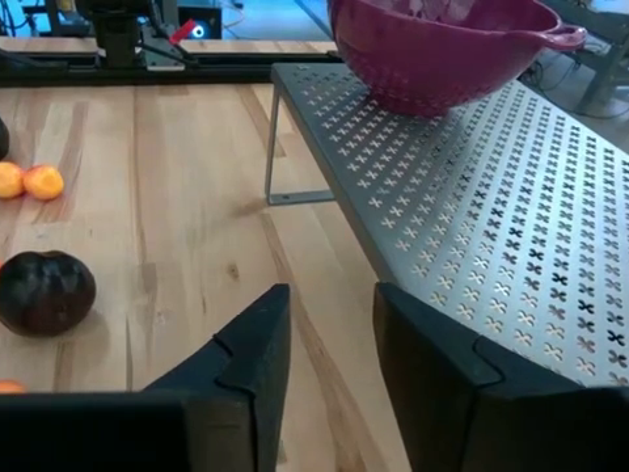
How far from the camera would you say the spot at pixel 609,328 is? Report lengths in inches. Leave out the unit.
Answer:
7.0
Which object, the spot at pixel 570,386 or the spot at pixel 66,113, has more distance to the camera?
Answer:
spot at pixel 66,113
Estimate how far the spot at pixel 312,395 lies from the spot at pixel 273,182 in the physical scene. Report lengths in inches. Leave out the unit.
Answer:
9.5
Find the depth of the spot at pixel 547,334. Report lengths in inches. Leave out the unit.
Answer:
6.7
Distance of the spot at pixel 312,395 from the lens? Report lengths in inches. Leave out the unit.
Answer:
11.2
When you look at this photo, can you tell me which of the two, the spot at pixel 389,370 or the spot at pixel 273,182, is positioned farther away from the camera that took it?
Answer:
spot at pixel 273,182
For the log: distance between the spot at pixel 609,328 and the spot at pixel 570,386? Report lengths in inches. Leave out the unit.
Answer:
5.8
